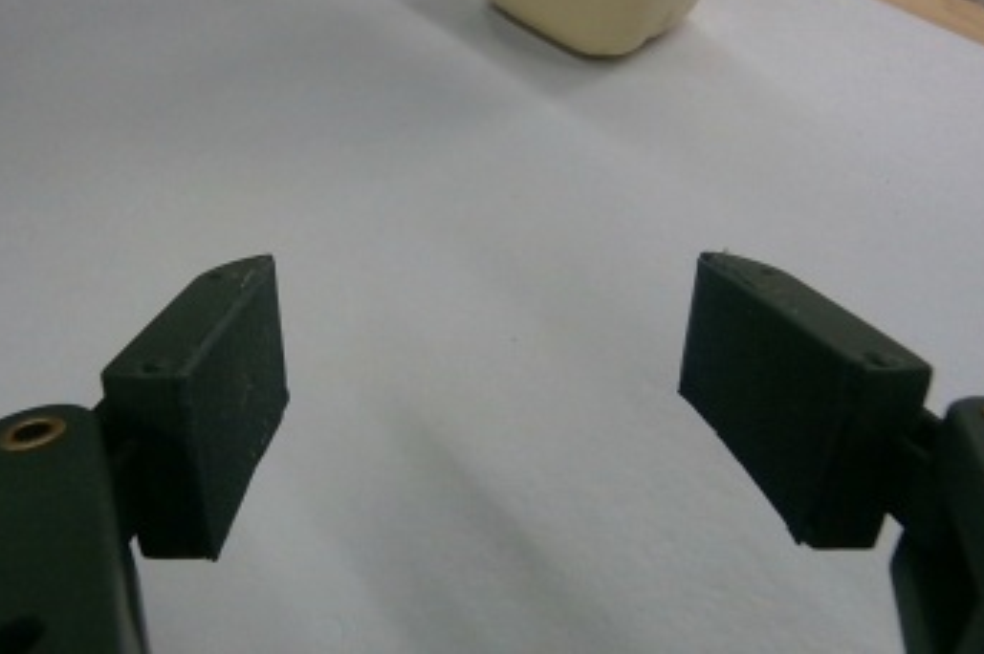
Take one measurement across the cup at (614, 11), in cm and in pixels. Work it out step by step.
Real span ≈ 8.4 cm
Edges: (503, 11), (689, 11)
Span in the image = 689 - 503 = 186 px
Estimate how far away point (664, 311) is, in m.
0.19
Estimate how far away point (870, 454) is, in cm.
7.4
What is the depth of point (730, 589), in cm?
14.4
